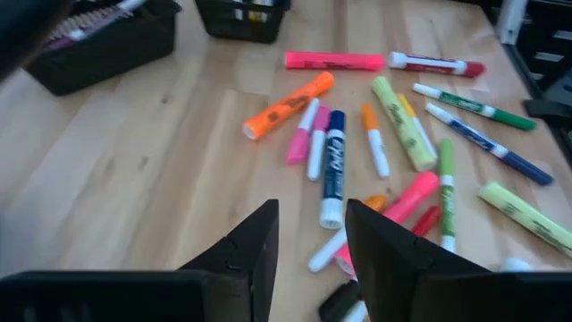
**Question:** After a vertical flip of this frame, where would the red marker near x=409, y=62 appear: left or right?
**Answer:** right

**Question:** Looking at a see-through print of this image from the printed side, is the orange marker near x=256, y=126 to the left or right of the red marker near x=409, y=62?
**Answer:** left

**Question:** If detections are sorted by top-left-origin y in descending order, which comes first, the white marker near x=323, y=116 or the red marker near x=409, y=62?
**Answer:** the white marker

**Question:** If a detector's box slid from the blue-capped marker near x=501, y=152 onto the white marker near x=323, y=116 by mistake, did it slide left or right?
**Answer:** left

**Question:** Hauling the blue-capped marker near x=501, y=152 over to the white marker near x=323, y=116, which side of the blue-capped marker near x=501, y=152 is the trailing side, left or right?
**Answer:** right

